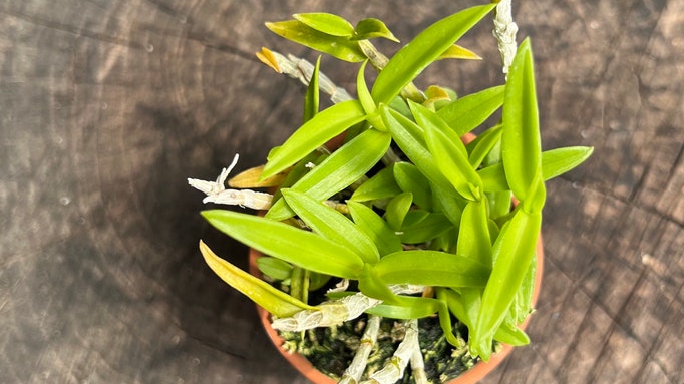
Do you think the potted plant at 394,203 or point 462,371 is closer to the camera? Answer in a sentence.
The potted plant at 394,203 is the nearer one.
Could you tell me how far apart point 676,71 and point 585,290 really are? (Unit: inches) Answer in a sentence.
It's about 3.0 inches.
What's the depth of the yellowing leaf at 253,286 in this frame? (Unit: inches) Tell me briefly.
Roughly 10.6 inches.
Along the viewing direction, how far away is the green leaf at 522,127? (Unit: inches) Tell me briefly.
9.2 inches from the camera.
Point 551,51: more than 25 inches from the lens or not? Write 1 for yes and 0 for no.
0
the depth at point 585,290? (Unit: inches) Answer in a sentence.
It's about 13.8 inches away.
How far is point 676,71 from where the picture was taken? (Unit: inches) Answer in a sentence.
The depth is 13.6 inches.
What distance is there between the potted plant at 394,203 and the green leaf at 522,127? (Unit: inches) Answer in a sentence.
It's about 2.1 inches.
